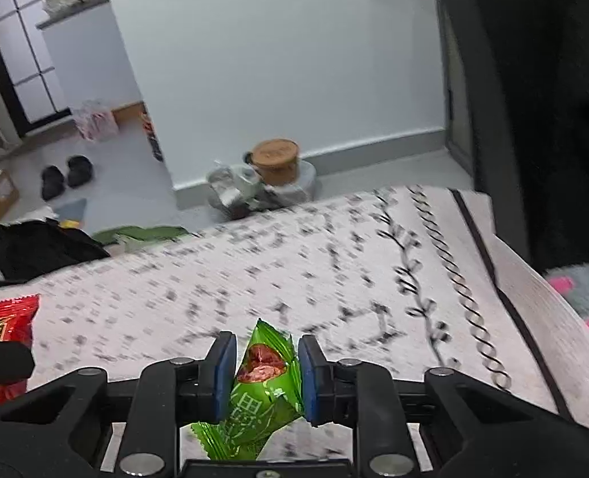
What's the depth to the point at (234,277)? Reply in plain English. The depth of the point at (234,277) is 31 cm.
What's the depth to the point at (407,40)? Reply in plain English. The depth of the point at (407,40) is 114 cm.
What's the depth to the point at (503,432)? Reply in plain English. The depth of the point at (503,432) is 6 cm.
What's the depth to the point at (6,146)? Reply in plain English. The depth of the point at (6,146) is 255 cm.
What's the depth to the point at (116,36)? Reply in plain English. The depth of the point at (116,36) is 202 cm.
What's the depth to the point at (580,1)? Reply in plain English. The depth of the point at (580,1) is 17 cm.
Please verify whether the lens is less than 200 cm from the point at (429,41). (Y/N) Y
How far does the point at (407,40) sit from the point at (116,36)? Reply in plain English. The Euclidean distance from the point at (116,36) to the point at (407,40) measures 167 cm.
